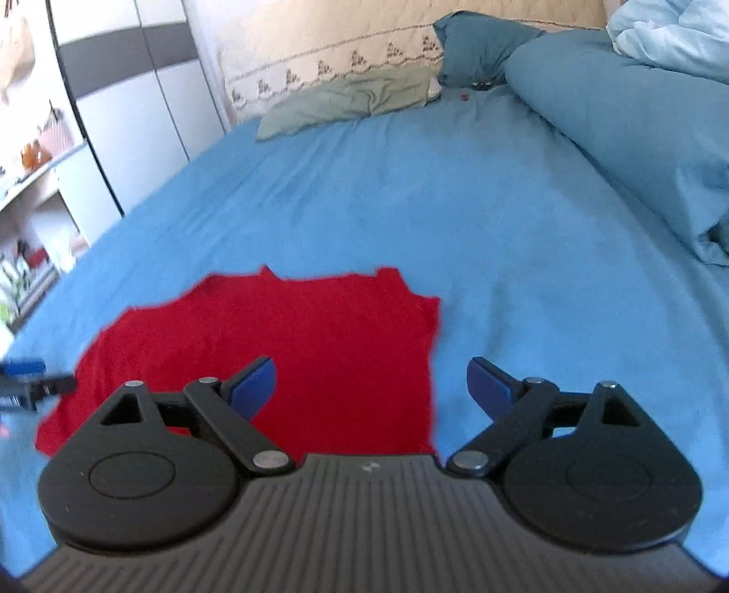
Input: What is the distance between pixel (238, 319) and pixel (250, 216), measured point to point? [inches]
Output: 10.2 in
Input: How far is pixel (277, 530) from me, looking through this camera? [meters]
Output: 0.040 m
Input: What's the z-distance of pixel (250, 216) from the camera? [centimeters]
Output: 52.6 cm
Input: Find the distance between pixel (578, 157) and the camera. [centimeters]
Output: 43.1 cm
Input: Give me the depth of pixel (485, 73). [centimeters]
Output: 95.2 cm
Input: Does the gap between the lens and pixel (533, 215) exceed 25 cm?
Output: yep
